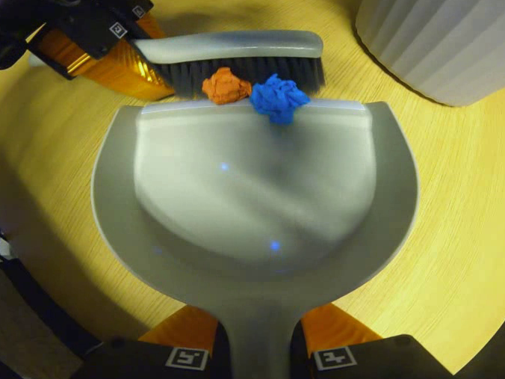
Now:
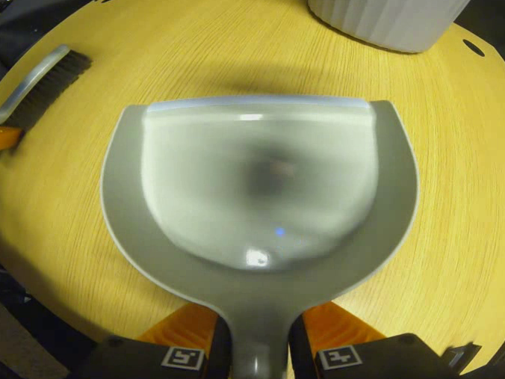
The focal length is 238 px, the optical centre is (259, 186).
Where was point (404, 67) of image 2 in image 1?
[431, 117]
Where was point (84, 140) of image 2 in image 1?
[91, 115]
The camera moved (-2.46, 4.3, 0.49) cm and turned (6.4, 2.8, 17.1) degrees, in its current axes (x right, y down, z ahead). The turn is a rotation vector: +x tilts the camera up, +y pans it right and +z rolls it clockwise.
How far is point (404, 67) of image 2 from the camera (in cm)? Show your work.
Match in image 1: (431, 117)
Lens distortion: too large to triangulate
Depth ~ 19.4 cm
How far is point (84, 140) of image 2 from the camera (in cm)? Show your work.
Match in image 1: (91, 115)
Lens distortion: too large to triangulate
Depth ~ 17.9 cm
